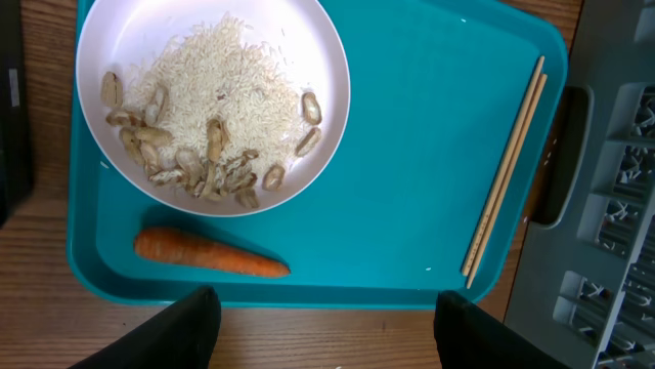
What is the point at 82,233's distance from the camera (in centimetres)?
24.4

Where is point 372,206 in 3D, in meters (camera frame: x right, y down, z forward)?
(0.042, 0.020, 0.320)

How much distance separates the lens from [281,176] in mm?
277

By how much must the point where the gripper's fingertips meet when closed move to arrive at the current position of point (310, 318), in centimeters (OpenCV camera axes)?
(-1.7, 10.0, 24.0)

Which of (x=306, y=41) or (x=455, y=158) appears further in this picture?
(x=455, y=158)

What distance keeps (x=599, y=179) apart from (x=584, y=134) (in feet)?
0.16

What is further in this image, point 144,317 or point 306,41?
point 144,317

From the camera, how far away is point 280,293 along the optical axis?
309 mm

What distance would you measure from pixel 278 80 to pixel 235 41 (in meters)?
0.04

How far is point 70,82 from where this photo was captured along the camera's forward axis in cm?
22.9

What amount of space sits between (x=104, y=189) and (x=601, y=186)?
1.438 ft

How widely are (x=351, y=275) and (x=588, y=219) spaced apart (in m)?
0.24

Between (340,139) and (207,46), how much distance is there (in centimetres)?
11.9

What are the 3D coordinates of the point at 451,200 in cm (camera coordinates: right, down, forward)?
(12.8, 1.5, 34.5)

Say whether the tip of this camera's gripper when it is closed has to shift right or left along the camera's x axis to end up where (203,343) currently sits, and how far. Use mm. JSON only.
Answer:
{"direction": "left", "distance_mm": 31}

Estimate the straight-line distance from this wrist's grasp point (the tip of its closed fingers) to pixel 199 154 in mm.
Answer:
189

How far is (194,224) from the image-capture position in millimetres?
275

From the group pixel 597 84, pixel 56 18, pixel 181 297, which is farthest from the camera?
pixel 597 84

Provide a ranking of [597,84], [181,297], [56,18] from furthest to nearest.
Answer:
[597,84]
[181,297]
[56,18]

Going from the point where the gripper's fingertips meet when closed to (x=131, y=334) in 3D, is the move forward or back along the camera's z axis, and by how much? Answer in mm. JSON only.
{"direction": "back", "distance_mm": 31}

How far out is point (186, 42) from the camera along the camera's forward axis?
9.18 inches

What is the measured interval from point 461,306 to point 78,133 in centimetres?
25.3

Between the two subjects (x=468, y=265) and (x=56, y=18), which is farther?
(x=468, y=265)

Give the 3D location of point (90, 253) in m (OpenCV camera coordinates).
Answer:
(-0.183, 0.052, 0.253)

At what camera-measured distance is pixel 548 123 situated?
1.106 feet

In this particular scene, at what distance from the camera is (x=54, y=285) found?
0.26 metres

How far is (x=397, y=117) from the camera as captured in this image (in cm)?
30.4
